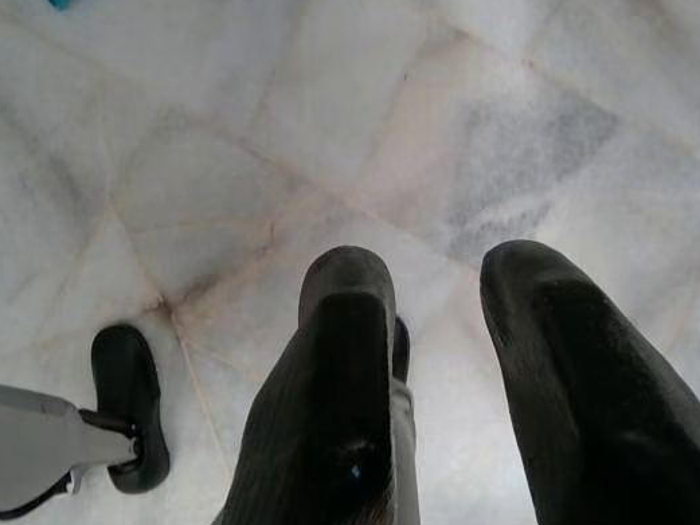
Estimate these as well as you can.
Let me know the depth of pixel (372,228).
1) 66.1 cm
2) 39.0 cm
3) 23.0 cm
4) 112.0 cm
1
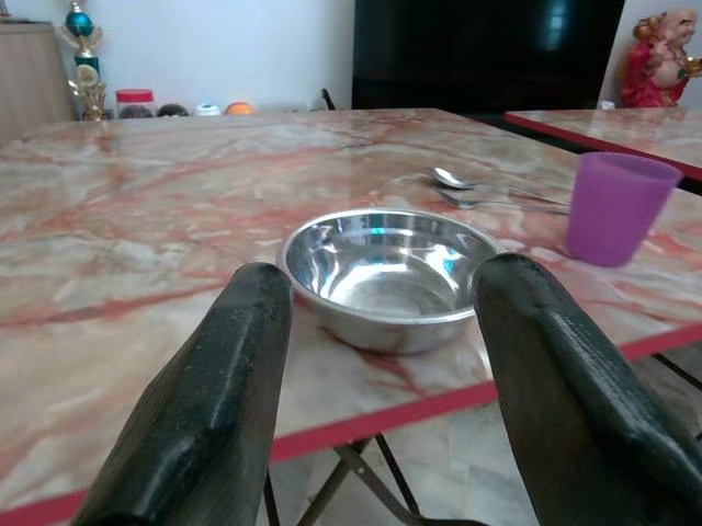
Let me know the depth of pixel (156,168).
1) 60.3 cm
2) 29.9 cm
1
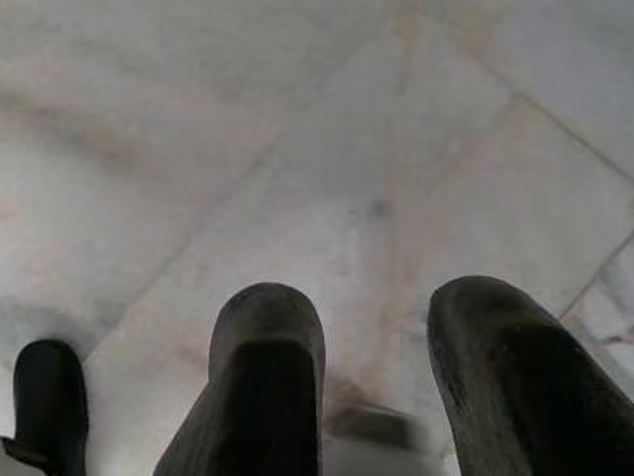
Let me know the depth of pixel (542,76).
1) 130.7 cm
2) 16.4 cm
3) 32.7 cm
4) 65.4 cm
4
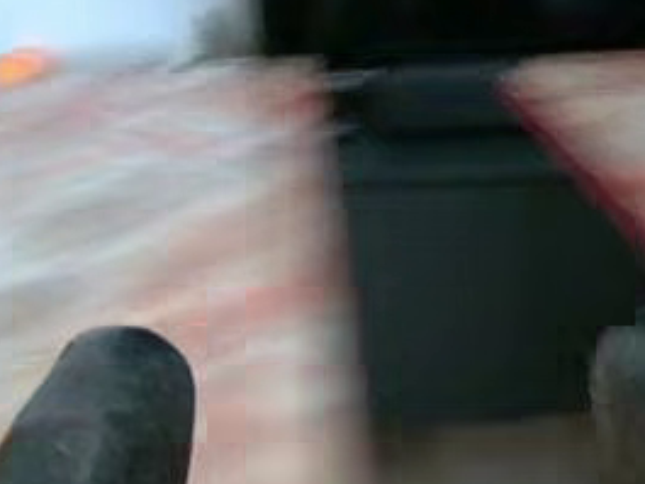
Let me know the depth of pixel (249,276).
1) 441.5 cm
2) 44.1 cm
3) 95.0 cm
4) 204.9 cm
2
